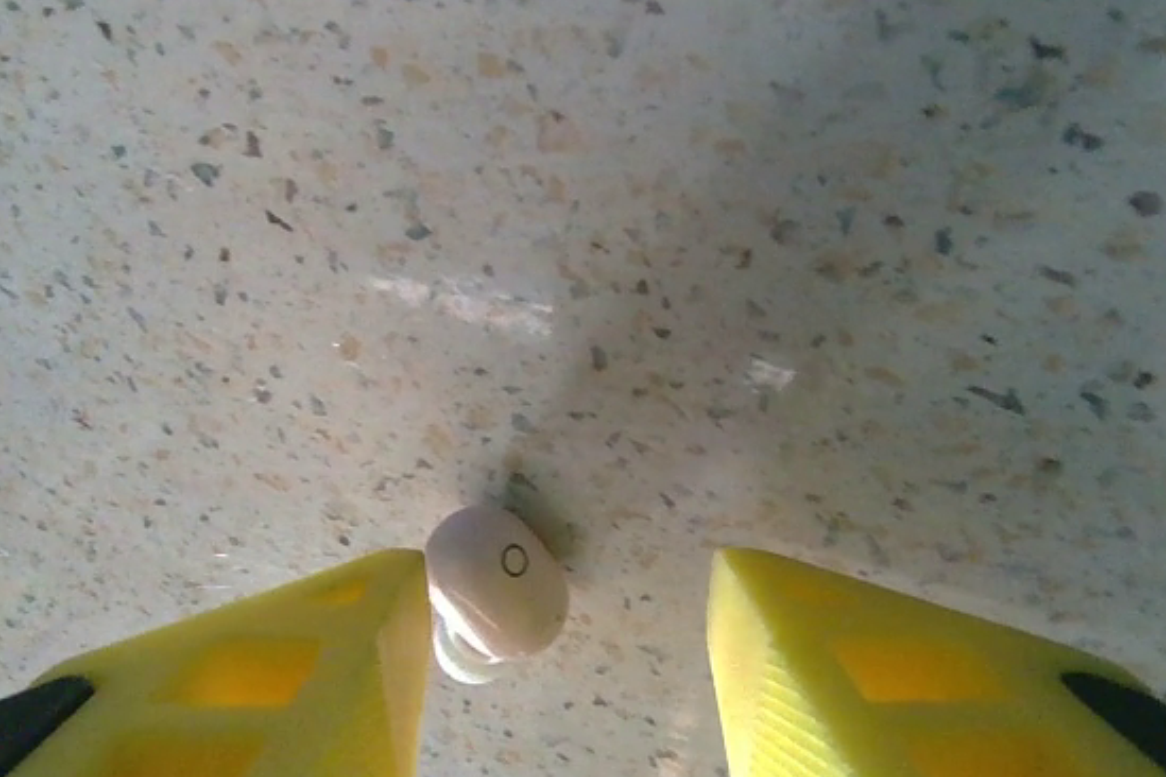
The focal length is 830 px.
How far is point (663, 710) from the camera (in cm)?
12.0
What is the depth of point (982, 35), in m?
0.07
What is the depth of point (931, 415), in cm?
8.5
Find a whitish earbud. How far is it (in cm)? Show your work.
Position in the image: (498, 586)
Endpoints: (490, 506), (505, 665)
Apparent size = sqrt((505 - 490)^2 + (665 - 506)^2) = 160 px
True size: about 1.9 cm
Depth = focal length * true size / apparent size = 830 * 1.9 / 160 = 9.9 cm
